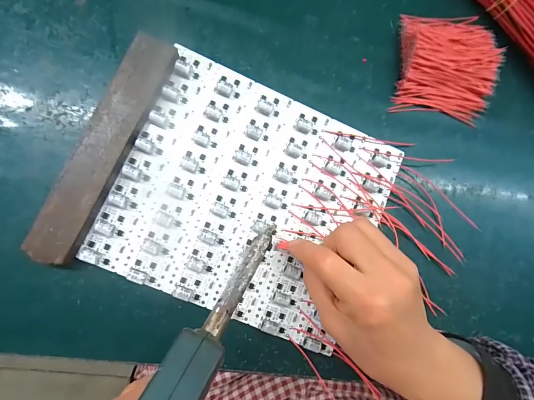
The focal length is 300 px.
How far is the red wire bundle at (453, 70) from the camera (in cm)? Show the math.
Endpoints: (475, 17), (462, 122)
Actual size ≈ 10.7 cm
Size in the image = √((475 − 462)² + (122 − 17)²) = 106 px
Distance from the camera = focal length × actual size ÷ size in the image = 300 × 10.7 ÷ 106 = 30.3 cm
